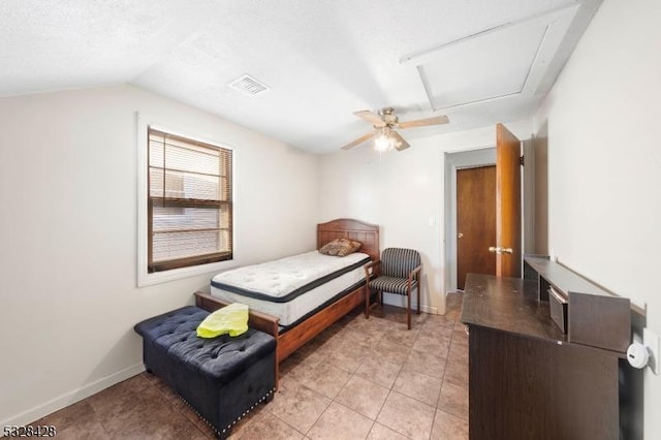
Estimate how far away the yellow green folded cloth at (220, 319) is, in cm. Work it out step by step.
Edges: (196, 328), (248, 325)
True size ≈ 38.6 cm
Size in pixels = √((248 - 196)² + (328 - 325)²) = 52 px
Focal length ≈ 240 px
Depth = focal length × true size / size in pixels = 240 × 38.6 / 52 = 178.2 cm
